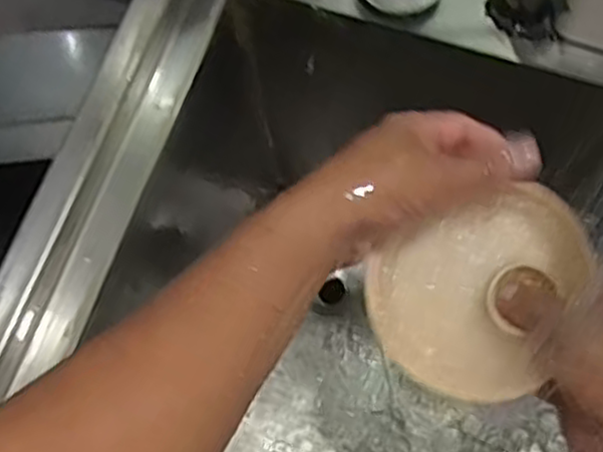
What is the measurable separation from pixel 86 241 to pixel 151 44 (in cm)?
15.3

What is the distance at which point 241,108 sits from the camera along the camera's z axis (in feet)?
2.249

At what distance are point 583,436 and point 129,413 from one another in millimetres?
222

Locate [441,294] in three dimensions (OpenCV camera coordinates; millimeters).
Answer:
(83, 40, 428)

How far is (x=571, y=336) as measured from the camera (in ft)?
1.206

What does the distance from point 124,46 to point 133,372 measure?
11.47 inches

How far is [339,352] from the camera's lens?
87.7 centimetres

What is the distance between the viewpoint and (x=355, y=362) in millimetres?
870

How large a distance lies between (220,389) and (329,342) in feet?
1.827

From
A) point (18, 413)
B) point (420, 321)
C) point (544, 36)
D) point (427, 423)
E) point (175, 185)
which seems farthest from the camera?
point (427, 423)

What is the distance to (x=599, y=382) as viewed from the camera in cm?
34.8

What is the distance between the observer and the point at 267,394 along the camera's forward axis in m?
0.858

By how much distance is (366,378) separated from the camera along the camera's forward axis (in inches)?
33.94

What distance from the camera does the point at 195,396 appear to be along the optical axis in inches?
12.82

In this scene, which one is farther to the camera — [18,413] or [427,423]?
[427,423]

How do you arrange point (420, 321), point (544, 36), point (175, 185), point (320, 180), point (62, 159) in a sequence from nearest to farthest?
point (320, 180) < point (420, 321) < point (62, 159) < point (544, 36) < point (175, 185)

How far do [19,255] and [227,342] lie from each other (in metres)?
0.204

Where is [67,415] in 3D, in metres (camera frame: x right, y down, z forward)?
(-0.095, 0.077, 0.306)

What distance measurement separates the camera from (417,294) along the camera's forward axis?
1.405 ft

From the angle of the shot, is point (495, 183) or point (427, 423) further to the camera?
point (427, 423)

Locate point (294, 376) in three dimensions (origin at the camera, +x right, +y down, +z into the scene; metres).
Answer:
(-0.008, 0.177, 0.863)

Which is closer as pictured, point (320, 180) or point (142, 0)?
point (320, 180)

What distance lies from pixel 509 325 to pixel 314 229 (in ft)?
0.418
